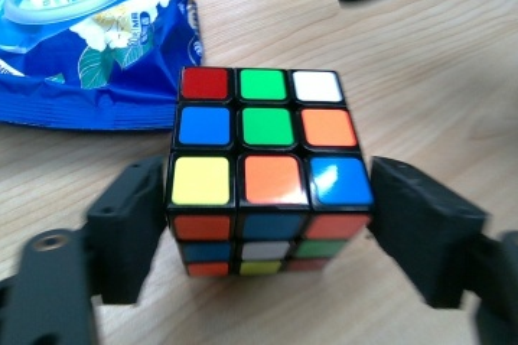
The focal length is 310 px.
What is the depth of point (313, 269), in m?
0.120
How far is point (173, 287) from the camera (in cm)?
12.2
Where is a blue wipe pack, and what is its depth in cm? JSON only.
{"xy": [49, 62], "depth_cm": 16.2}
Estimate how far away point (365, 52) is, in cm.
21.0
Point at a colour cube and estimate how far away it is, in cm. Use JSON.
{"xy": [270, 197], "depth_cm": 7.2}
